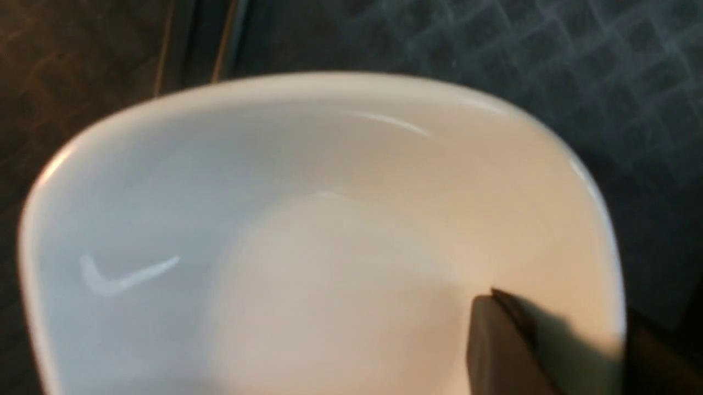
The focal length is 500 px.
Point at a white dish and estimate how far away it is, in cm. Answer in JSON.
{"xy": [277, 223], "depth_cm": 10.8}
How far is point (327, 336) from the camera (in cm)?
11.7
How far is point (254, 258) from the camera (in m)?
0.111
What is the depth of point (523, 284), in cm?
9.6
